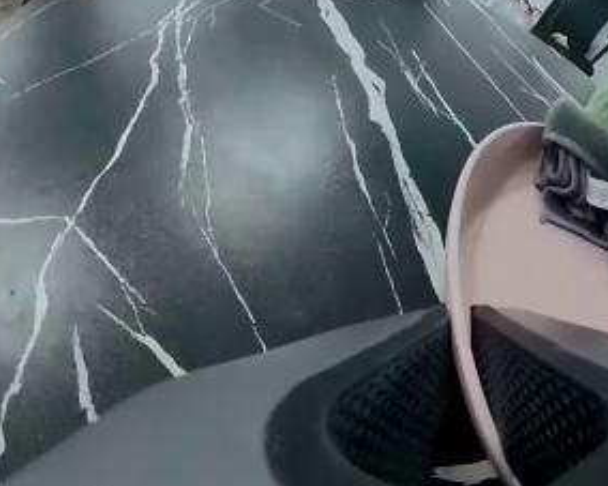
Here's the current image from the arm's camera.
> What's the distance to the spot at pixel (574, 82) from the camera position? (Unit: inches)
~12.4 in
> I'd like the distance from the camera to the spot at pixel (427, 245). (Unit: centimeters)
~13.6 cm
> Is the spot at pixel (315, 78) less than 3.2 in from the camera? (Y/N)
N
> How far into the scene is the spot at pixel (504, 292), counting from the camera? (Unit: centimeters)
~12.7 cm
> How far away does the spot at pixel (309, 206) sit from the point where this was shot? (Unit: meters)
~0.136 m
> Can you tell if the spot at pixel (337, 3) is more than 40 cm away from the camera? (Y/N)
N
